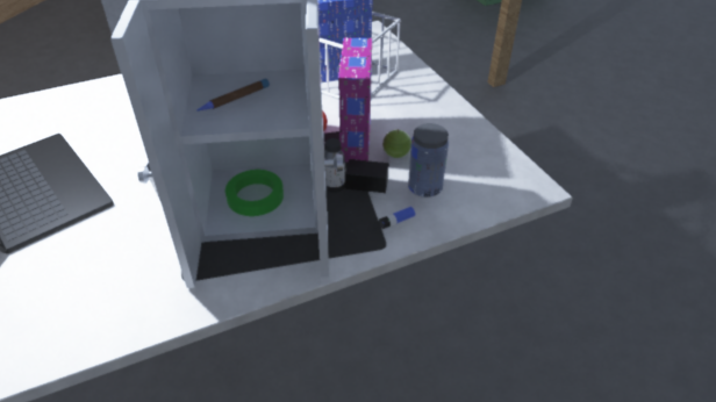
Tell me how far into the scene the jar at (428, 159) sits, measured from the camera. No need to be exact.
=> Approx. 1095 mm
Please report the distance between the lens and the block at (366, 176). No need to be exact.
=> Approx. 1150 mm
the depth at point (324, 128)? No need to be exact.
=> Approx. 1286 mm
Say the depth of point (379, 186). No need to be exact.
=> Approx. 1163 mm
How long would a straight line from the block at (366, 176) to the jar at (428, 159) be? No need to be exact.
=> Approx. 131 mm
